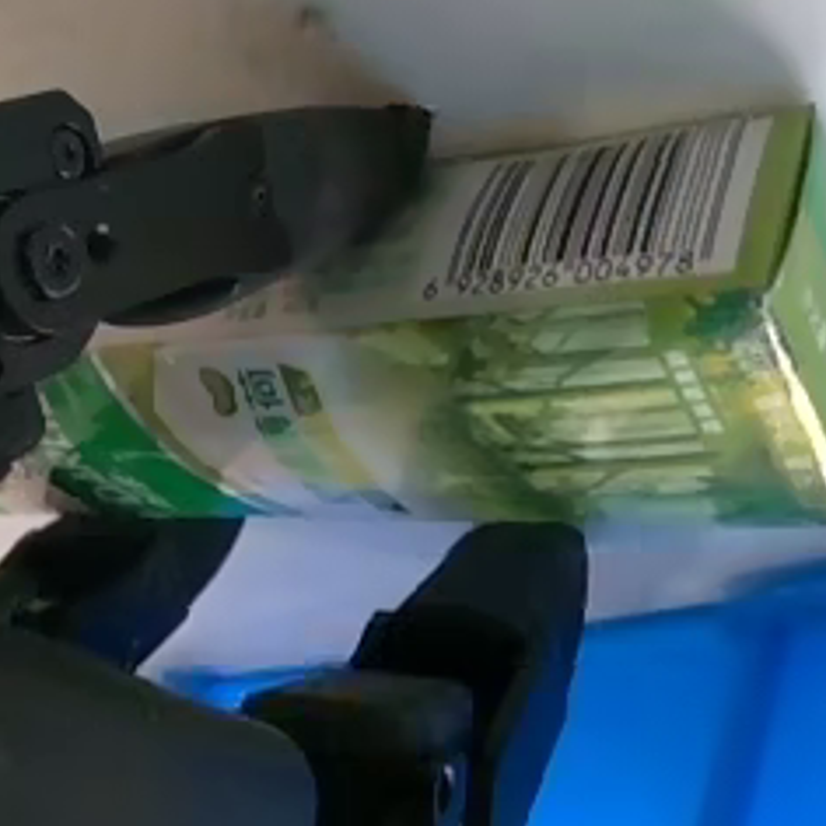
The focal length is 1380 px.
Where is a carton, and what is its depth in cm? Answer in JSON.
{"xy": [614, 369], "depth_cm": 13.1}
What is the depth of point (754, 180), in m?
0.13
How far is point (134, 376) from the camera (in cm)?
16.1
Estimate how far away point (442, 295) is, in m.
0.14
